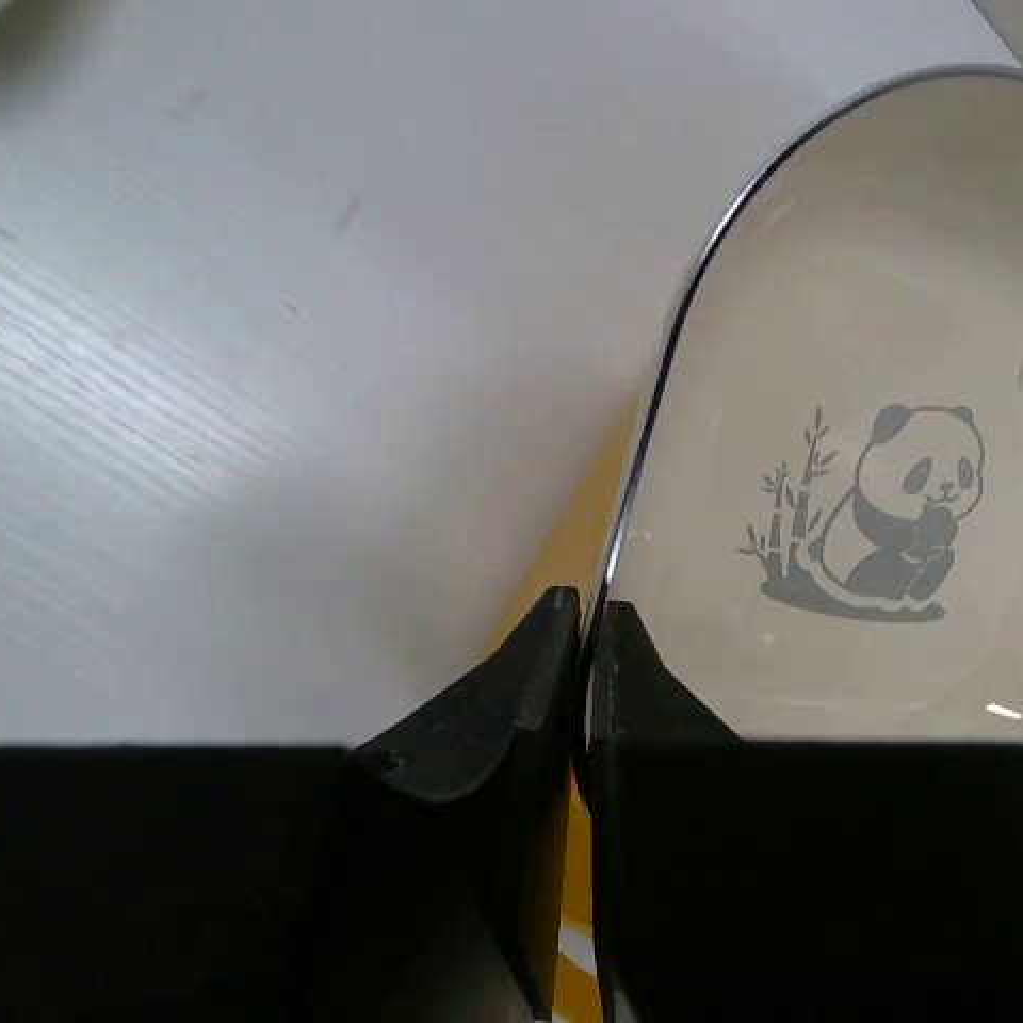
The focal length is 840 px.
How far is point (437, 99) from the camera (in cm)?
33.0
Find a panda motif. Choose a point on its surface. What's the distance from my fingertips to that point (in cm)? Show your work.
Where the fingertips would meet: pixel (585, 613), depth ~ 14.9 cm
Panda motif: pixel (883, 555), depth ~ 20.2 cm
Ahead = object depth - fingertip depth = 20.2 - 14.9 = 5.3 cm
Right of the fingertips ~ 7.0 cm
Down from the fingertips ~ -0.8 cm
Total distance = sqrt(ahead**2 + right**2 + down**2) = sqrt(5.3**2 + 7.0**2 + (-0.8)**2) = 8.8 cm
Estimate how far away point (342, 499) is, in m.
0.322
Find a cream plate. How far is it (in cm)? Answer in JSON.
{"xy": [968, 459], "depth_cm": 20.6}
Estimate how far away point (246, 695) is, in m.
0.309
